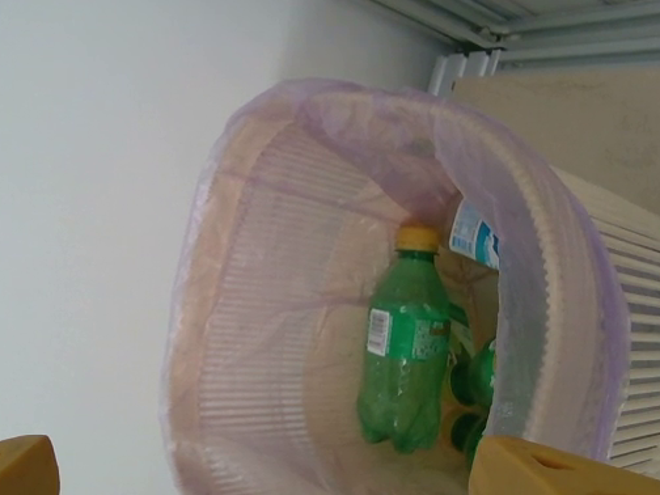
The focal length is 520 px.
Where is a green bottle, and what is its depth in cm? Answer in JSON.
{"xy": [405, 356], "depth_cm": 35.9}
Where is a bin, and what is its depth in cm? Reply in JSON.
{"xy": [278, 397], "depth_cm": 38.0}
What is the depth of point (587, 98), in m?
0.439
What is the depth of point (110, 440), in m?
0.607
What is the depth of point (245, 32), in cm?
53.2
